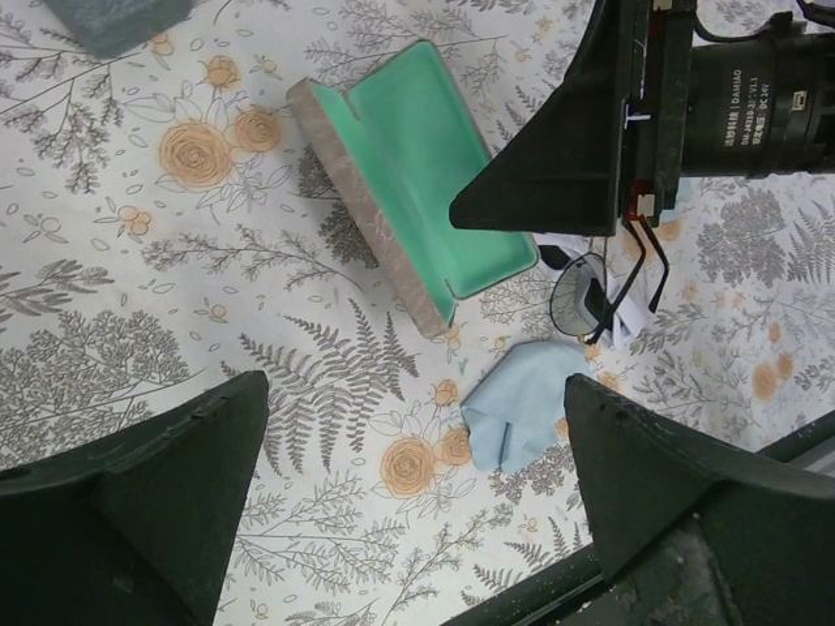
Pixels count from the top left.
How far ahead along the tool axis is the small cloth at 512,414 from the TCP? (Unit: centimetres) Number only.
10.9
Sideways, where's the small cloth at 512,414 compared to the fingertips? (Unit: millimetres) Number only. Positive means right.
+70
